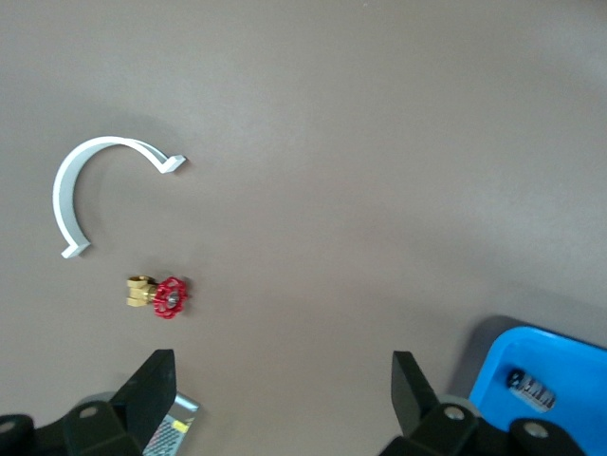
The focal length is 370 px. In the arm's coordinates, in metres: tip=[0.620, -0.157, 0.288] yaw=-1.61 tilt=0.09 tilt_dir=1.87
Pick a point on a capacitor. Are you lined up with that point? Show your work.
Capacitor: at (527, 389)
Going straight down, the gripper lands at: (318, 254)
Offset right in the picture ≈ 0.241 m
Offset up in the picture ≈ -0.153 m
Picture right, in the arm's axes = (cos(yaw), sin(yaw)) = (cos(-1.61), sin(-1.61)) = (-0.039, -0.999)
Picture up, in the arm's axes = (-sin(yaw), cos(yaw)) = (0.999, -0.039)
Move = offset right * picture right + offset up * picture up = 0.241 * (-0.039, -0.999) + (-0.153) * (0.999, -0.039) = (-0.162, -0.235) m
Goal = tip + move = (0.620, -0.157) + (-0.162, -0.235) = (0.458, -0.392) m
Distance to move = sqrt((-0.162)^2 + (-0.235)^2) = 0.285 m
Lined up (within 0.02 m)? 0.285 >= 0.02, so no
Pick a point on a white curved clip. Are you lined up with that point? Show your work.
White curved clip: at (165, 163)
Going straight down, the gripper lands at: (318, 254)
Offset right in the picture ≈ -0.178 m
Offset up in the picture ≈ 0.113 m
Picture right, in the arm's axes = (cos(yaw), sin(yaw)) = (cos(-1.61), sin(-1.61)) = (-0.039, -0.999)
Picture up, in the arm's axes = (-sin(yaw), cos(yaw)) = (0.999, -0.039)
Move = offset right * picture right + offset up * picture up = -0.178 * (-0.039, -0.999) + 0.113 * (0.999, -0.039) = (0.120, 0.173) m
Goal = tip + move = (0.620, -0.157) + (0.120, 0.173) = (0.740, 0.016) m
Distance to move = sqrt(0.120^2 + 0.173^2) = 0.211 m
Lined up (within 0.02 m)? 0.211 >= 0.02, so no
